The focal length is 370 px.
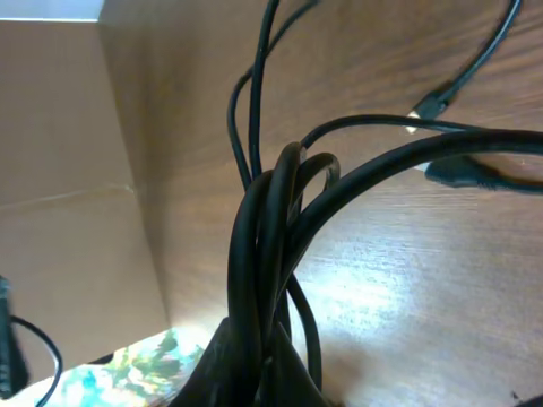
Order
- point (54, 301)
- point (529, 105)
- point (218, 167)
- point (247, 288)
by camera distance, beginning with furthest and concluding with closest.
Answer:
point (54, 301) → point (218, 167) → point (529, 105) → point (247, 288)

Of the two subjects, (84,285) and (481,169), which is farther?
(84,285)

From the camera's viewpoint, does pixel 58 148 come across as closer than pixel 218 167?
No

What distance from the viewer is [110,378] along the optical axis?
2342mm

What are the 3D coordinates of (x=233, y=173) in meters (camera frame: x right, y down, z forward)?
(-0.052, -0.041, 0.504)

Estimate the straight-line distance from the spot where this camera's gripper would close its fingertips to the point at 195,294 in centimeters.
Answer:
69.4

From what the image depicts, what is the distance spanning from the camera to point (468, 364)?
279 mm

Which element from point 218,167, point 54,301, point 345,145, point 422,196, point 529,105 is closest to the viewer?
point 529,105

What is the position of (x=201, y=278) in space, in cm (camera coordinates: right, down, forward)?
(-13.3, 14.3, 69.5)

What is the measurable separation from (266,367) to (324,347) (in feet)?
1.24

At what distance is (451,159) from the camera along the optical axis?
0.828 ft

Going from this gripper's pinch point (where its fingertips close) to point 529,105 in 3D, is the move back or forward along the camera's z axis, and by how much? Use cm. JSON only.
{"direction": "forward", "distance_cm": 11.6}

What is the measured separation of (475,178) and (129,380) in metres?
2.69

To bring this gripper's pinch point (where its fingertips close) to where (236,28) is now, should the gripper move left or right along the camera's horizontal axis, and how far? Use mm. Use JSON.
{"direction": "left", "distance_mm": 36}

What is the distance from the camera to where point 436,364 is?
30.3cm

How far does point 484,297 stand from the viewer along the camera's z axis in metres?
0.26

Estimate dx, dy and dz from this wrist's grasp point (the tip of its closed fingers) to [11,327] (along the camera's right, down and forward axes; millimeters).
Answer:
(-153, 40, 119)

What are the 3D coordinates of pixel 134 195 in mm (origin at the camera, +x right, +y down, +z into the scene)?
(-354, -22, 931)

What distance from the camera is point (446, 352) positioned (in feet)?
0.96

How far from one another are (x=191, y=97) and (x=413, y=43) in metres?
0.38

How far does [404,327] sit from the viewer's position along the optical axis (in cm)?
32.2

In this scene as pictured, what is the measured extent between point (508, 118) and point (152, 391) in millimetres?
2781

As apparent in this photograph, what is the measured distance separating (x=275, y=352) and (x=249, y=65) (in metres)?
0.39

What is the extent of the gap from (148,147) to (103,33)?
0.34m

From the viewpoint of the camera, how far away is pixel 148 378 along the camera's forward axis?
97.00 inches

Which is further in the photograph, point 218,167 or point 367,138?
point 218,167

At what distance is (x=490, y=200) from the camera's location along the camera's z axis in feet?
0.79
